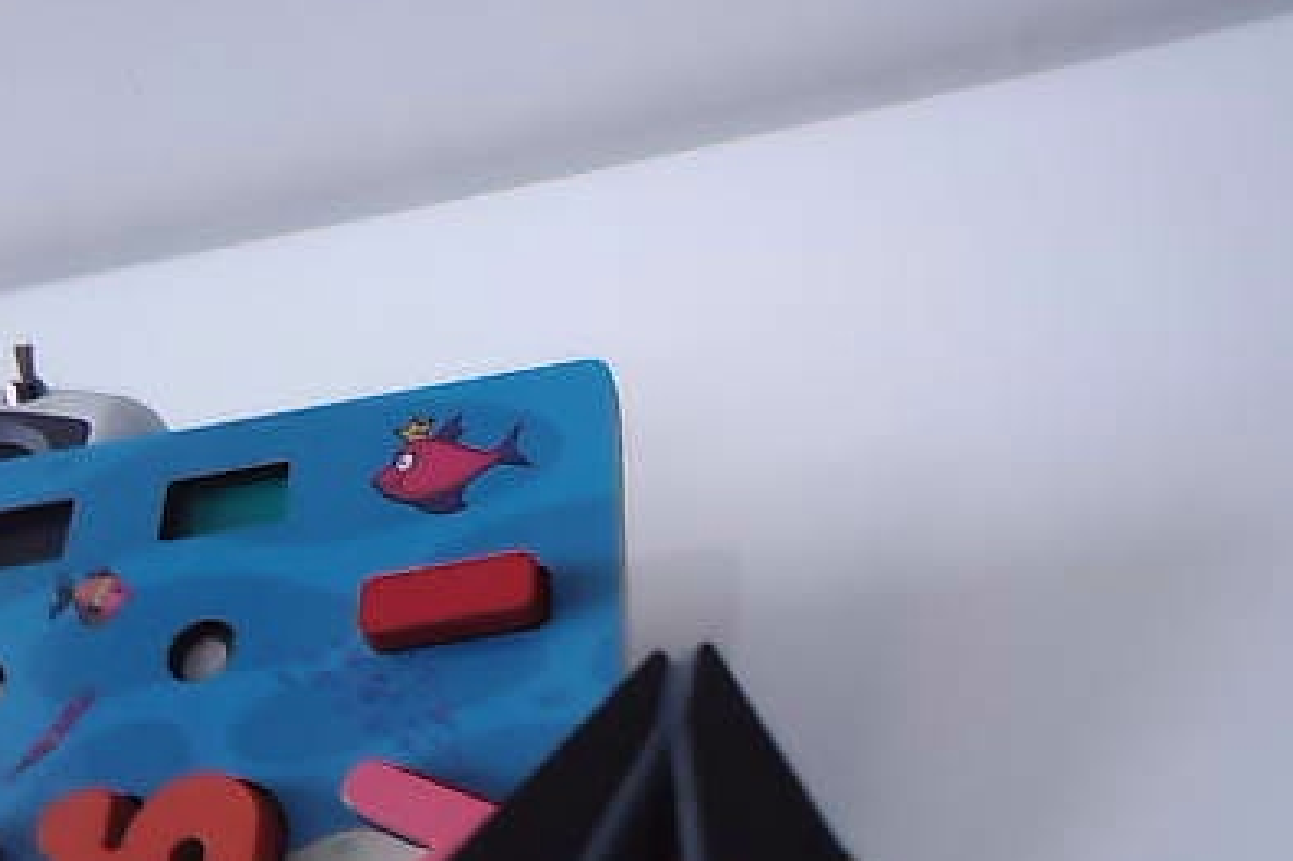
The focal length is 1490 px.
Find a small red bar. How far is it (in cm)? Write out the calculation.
Pixel: (482, 597)
Opposite edges: (358, 617), (548, 585)
Apparent span = √((548 - 358)² + (617 - 585)²) = 193 px
True span ≈ 3.4 cm
Distance from the camera = focal length · true span / apparent span = 1490 · 3.4 / 193 = 26.2 cm
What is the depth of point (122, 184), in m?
0.575
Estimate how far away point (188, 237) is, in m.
0.592
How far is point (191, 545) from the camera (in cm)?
28.6
